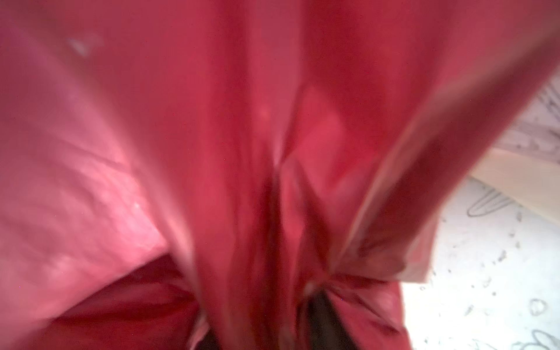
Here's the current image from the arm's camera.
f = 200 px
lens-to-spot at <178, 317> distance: 64 mm
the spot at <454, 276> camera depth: 92 mm
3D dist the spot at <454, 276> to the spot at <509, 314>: 25 mm
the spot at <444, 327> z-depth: 94 mm
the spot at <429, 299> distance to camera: 95 mm
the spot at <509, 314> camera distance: 88 mm
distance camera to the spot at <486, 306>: 90 mm
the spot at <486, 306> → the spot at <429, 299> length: 22 mm
